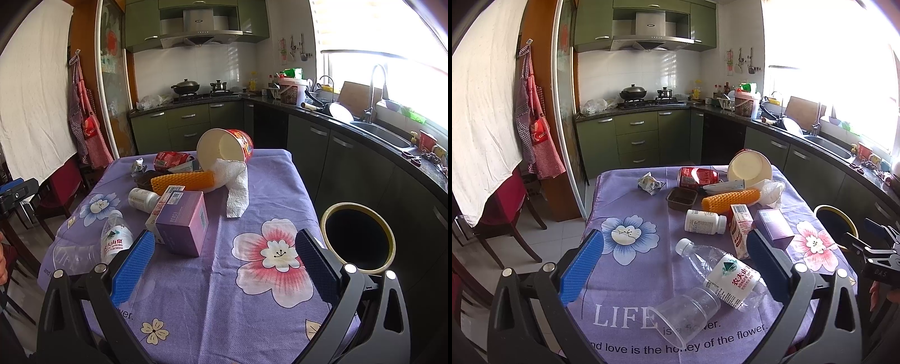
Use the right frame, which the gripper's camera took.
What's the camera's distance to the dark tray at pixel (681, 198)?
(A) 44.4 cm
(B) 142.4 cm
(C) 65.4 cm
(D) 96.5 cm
A
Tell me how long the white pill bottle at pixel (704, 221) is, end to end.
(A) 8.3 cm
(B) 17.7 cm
A
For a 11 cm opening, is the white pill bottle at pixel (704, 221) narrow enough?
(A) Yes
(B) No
A
